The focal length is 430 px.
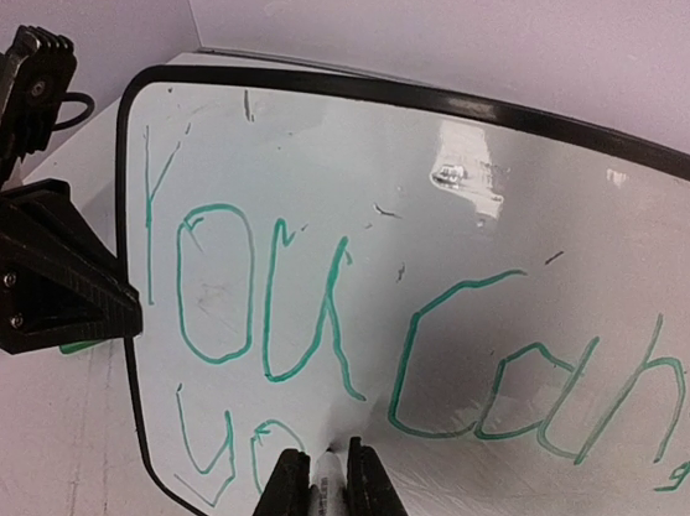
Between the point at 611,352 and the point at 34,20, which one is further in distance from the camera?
the point at 34,20

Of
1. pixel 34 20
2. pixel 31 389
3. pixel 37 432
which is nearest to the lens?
pixel 37 432

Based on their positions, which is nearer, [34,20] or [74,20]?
[34,20]

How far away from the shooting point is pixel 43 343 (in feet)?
0.504

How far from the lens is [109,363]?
269 mm

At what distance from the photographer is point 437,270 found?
0.103 meters

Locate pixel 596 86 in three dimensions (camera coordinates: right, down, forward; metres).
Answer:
(0.270, -0.181, 0.377)

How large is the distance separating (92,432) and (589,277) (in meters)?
0.293

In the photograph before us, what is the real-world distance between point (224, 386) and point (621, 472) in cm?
13.5

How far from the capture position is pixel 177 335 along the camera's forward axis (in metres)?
0.150

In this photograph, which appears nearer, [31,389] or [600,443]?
[600,443]

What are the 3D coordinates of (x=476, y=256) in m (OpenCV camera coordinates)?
(0.031, 0.000, 0.099)

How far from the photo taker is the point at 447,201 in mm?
98

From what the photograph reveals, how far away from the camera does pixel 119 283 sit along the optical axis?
0.152 metres

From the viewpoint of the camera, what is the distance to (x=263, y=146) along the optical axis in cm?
11.3

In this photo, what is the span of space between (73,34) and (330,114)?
538 mm

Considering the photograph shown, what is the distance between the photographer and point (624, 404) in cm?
9.1

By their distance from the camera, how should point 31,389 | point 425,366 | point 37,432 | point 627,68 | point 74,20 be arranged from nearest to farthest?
point 425,366 → point 37,432 → point 31,389 → point 627,68 → point 74,20

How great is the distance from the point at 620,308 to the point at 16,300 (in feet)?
0.707

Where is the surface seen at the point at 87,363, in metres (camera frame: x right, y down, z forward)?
(-0.189, 0.079, 0.269)

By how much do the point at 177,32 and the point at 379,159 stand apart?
0.646 meters

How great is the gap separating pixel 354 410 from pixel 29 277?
5.82 inches

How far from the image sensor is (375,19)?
45.7 centimetres
